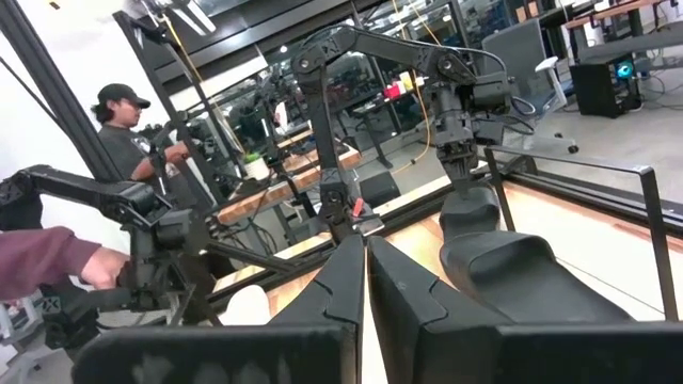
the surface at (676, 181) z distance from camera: 73.8 inches
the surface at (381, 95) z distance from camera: 175.8 inches
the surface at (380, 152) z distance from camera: 185.0 inches
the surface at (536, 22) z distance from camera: 104.9 inches
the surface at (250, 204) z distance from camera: 67.6 inches
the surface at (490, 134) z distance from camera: 23.2 inches
